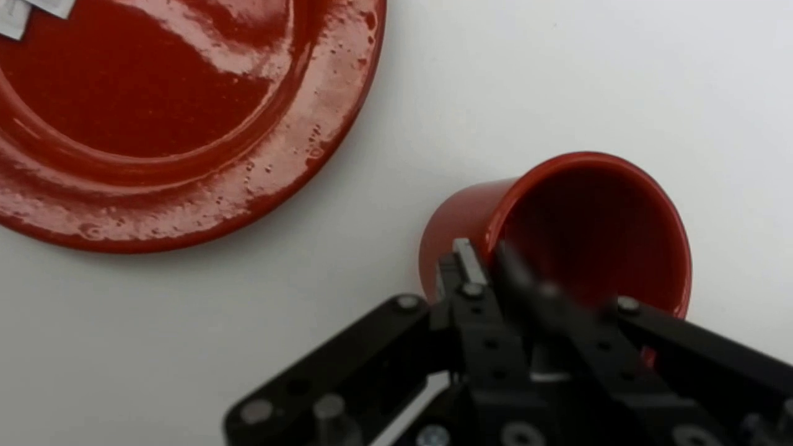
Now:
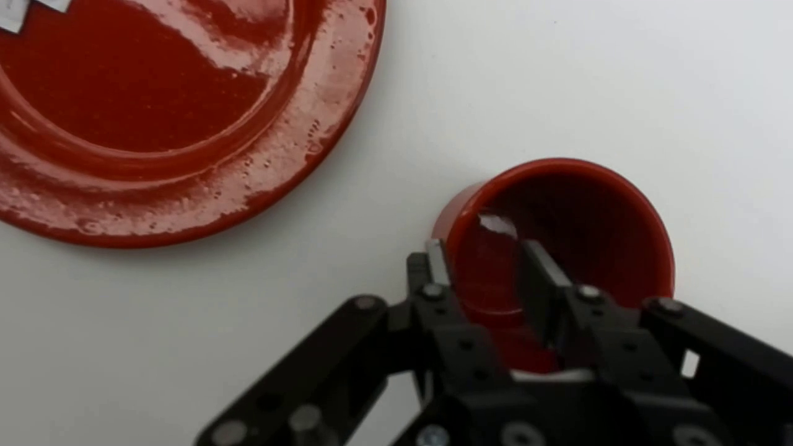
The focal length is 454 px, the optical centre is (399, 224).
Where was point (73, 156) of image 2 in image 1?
[75, 162]
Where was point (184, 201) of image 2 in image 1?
[187, 205]
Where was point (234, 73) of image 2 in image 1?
[235, 78]
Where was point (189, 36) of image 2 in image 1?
[191, 42]
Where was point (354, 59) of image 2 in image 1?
[354, 64]
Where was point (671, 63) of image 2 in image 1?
[670, 65]
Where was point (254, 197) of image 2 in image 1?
[256, 202]
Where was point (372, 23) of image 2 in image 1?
[372, 28]
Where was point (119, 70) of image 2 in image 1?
[120, 76]
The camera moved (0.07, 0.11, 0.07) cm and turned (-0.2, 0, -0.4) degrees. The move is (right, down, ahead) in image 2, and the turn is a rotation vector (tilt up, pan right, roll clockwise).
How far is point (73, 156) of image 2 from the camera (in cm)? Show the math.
Same point in image 1: (75, 162)
Lens distortion: small
Corrected for the turn = (75, 162) rotated by (0.2, 0, 0.4) degrees = (75, 158)
Disparity in x = 75 - 73 = 2 px, too small to triangulate
Estimated depth ~ 24.7 cm
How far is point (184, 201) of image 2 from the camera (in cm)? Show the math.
Same point in image 1: (187, 205)
Lens distortion: small
Corrected for the turn = (187, 205) rotated by (0.2, 0, 0.4) degrees = (187, 202)
Disparity in x = 187 - 184 = 3 px, too small to triangulate
Estimated depth ~ 24.3 cm
